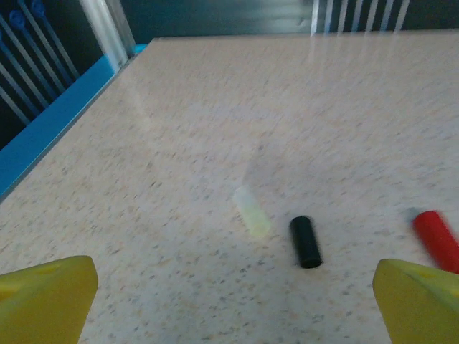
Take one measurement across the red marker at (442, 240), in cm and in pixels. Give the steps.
Physical size ~ 1.6 cm
Edge pixels: (428, 250), (452, 235)
Size in pixels = sqrt((452 - 428)**2 + (250 - 235)**2) = 28 px
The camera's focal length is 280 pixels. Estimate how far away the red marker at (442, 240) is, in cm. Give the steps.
Distance from the camera = focal length * physical size / size in pixels = 280 * 1.6 / 28 = 16.0 cm
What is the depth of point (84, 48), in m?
0.432
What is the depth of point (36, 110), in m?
0.368
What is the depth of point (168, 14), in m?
0.436
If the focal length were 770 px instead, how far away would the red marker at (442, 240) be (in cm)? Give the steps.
Distance from the camera = focal length * physical size / size in pixels = 770 * 1.6 / 28 = 44.0 cm
